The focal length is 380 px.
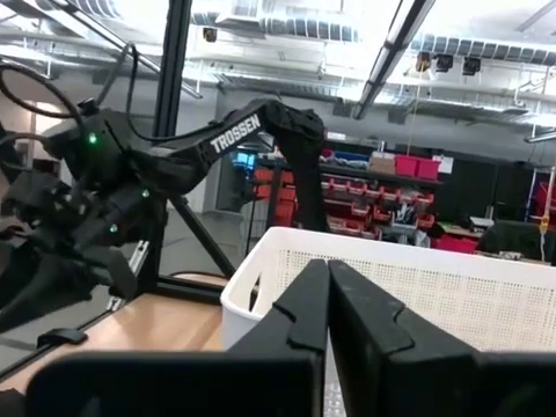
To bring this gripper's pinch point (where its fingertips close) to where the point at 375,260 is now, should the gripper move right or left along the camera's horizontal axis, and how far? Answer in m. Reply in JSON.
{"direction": "right", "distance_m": 0.100}

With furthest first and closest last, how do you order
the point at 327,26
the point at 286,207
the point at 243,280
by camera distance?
the point at 327,26, the point at 286,207, the point at 243,280

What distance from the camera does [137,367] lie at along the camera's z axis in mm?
35

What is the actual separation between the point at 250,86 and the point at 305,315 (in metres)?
4.675

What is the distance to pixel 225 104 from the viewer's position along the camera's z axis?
179.77 inches

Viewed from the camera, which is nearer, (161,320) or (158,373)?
(158,373)

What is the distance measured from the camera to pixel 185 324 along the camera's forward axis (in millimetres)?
642

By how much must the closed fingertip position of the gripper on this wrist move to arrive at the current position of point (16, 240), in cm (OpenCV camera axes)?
(-26.9, 1.2, 26.2)

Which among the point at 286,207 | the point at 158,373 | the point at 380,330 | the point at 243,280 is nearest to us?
the point at 158,373

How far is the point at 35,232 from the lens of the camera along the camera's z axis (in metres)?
0.364

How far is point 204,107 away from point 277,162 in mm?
2468

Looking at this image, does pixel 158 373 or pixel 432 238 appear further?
pixel 432 238

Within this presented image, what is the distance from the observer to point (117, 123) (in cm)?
43.7

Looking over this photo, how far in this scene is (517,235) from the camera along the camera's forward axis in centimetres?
248.6

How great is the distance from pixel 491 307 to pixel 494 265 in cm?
4.8

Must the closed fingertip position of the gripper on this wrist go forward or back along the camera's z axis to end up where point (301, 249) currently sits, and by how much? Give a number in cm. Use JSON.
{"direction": "forward", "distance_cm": 33.1}

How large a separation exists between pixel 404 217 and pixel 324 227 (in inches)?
60.21

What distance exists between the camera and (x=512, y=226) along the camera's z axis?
8.293ft

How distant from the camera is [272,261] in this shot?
1.382 ft

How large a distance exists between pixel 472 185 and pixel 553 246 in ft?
5.860

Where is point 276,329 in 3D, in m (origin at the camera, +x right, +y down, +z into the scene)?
(0.000, 0.021, 0.065)

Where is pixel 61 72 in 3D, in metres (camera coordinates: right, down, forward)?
(-2.577, -1.625, 4.519)

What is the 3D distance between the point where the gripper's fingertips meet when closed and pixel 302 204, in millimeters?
589

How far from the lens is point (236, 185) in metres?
4.686

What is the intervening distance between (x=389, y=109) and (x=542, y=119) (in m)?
1.583

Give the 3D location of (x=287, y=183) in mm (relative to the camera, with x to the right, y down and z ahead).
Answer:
(66, -163, 2460)

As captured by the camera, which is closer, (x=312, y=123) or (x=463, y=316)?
(x=463, y=316)
